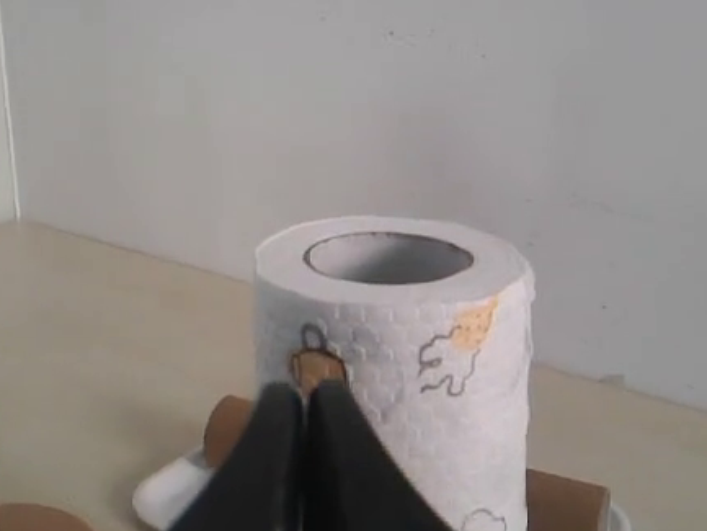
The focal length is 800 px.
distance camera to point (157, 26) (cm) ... 89.0
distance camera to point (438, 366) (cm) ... 20.4
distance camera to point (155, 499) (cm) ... 51.6
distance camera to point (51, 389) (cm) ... 66.2
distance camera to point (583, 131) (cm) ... 64.5
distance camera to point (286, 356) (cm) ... 21.4
